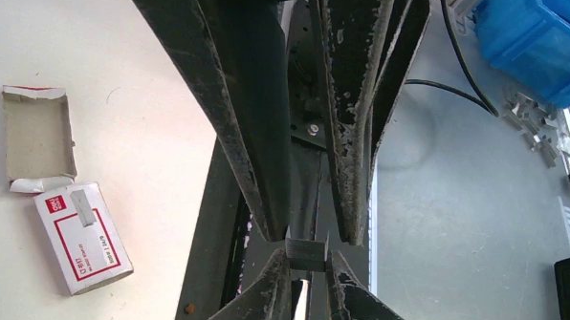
the box at [78, 224] distance from viewpoint: 0.26 m
the box at [78, 224] major axis length: 0.07 m
